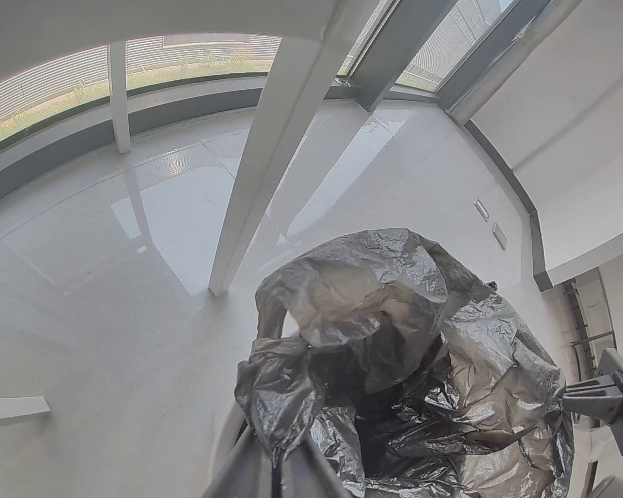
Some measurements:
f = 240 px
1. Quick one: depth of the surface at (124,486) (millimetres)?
165 mm
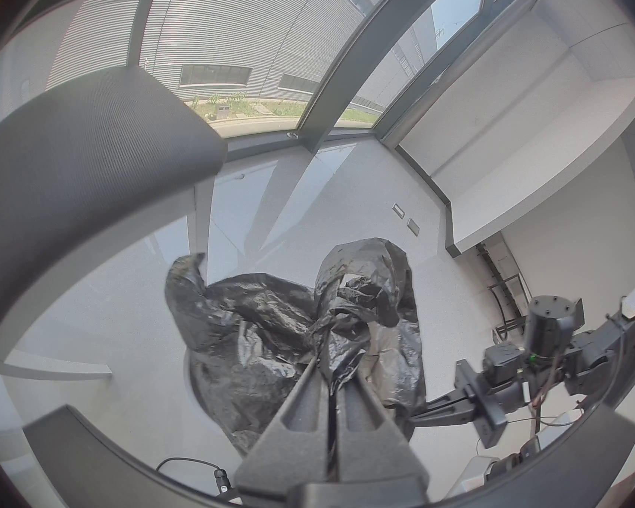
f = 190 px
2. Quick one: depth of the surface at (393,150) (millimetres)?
2307 mm
